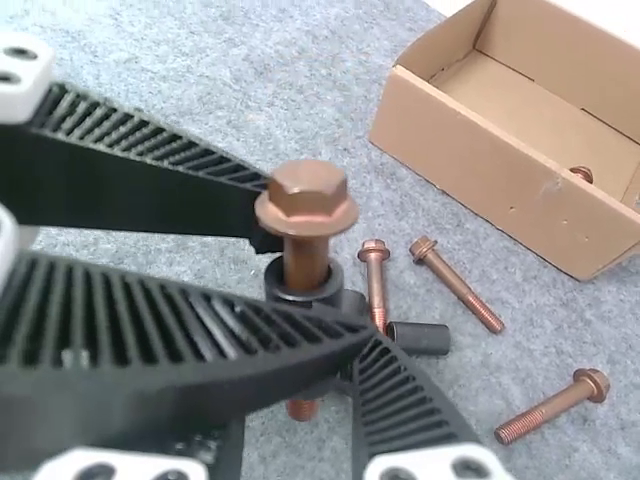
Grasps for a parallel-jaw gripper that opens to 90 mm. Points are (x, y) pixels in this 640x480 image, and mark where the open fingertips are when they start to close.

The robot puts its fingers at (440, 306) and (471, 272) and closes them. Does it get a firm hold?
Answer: Yes

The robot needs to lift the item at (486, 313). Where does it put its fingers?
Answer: [[440, 302], [467, 272]]

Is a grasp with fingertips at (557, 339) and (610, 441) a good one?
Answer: Yes

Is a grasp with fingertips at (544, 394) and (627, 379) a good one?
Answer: No

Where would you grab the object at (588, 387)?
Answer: [[531, 380], [565, 438]]

